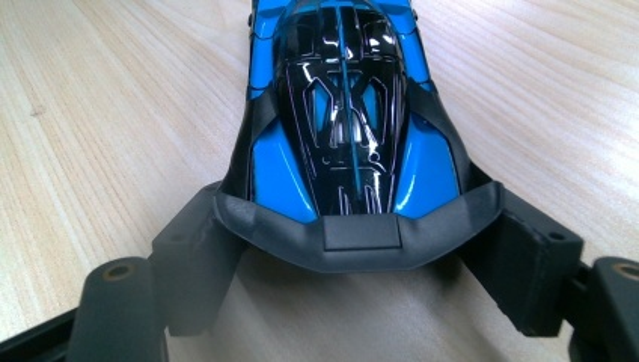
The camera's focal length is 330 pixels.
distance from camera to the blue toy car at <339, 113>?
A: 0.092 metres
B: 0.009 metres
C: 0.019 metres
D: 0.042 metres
A
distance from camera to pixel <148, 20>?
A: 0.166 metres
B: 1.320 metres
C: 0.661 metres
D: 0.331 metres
A
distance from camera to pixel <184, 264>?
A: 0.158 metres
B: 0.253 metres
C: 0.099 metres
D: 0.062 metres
D
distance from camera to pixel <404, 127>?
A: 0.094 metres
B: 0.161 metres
A
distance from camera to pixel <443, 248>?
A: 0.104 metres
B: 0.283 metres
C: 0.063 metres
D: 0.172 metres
C
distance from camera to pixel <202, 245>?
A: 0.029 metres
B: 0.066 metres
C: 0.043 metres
B
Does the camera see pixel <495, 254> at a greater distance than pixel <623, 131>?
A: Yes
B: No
B
